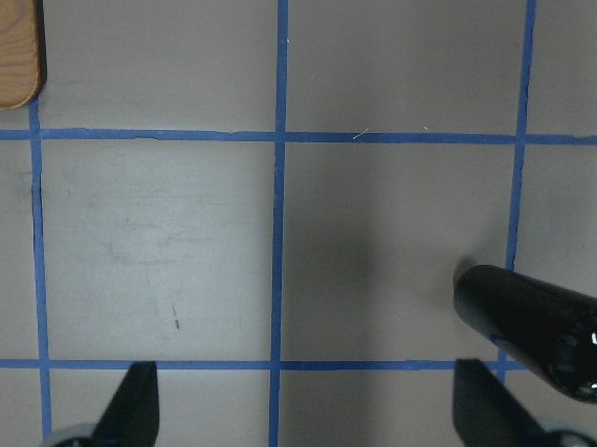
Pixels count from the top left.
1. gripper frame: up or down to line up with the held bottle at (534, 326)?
down
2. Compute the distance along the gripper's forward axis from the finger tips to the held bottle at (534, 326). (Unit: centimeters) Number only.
18.8
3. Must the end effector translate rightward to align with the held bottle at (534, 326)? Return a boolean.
True
